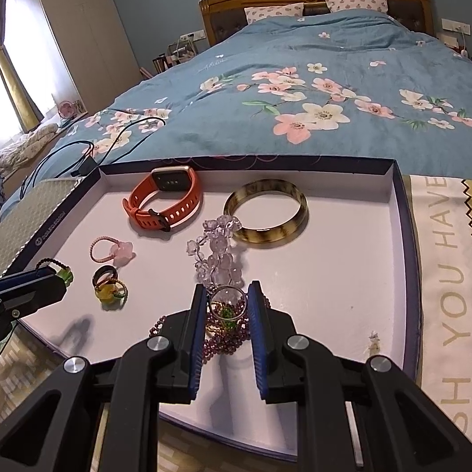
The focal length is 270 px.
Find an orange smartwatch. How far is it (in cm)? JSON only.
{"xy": [168, 179], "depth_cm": 24.5}
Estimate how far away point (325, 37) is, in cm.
115.2
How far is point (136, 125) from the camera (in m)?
0.80
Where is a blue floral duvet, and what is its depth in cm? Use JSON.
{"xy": [348, 83], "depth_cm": 59.6}
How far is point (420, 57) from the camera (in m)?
0.74
